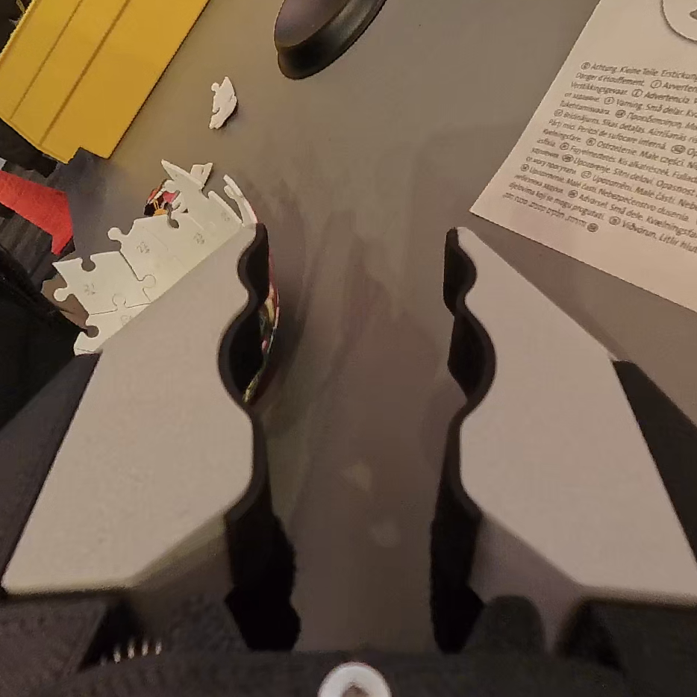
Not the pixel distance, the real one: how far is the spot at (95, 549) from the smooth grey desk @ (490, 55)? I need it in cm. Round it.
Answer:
20 cm.
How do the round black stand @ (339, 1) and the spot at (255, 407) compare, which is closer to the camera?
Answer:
The spot at (255, 407).
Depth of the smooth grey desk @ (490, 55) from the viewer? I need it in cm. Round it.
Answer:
20 cm.
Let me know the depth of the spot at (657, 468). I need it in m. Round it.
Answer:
0.08 m.
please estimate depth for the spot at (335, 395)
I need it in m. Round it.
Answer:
0.20 m.
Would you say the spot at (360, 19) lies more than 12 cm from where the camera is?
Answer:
Yep.
